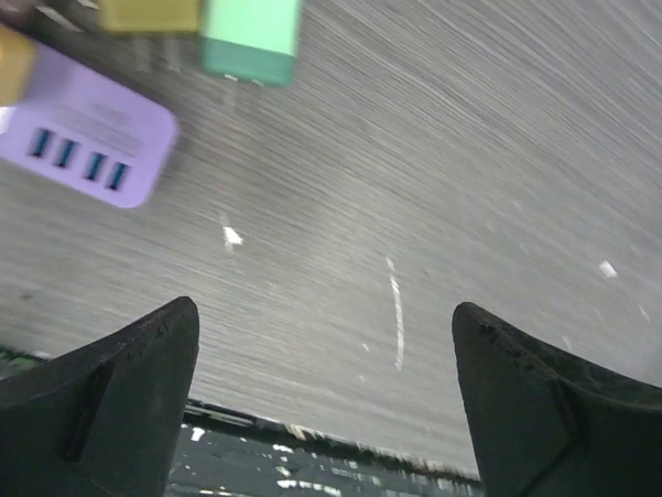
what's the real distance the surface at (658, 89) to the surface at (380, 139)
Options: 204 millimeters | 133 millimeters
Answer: 204 millimeters
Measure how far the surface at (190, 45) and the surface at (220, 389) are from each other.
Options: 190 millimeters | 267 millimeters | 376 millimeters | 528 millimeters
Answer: 190 millimeters
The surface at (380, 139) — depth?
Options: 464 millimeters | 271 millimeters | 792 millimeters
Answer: 271 millimeters
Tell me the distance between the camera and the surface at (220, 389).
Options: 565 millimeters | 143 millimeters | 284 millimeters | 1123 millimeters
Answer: 284 millimeters
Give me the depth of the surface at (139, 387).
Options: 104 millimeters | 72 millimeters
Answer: 104 millimeters
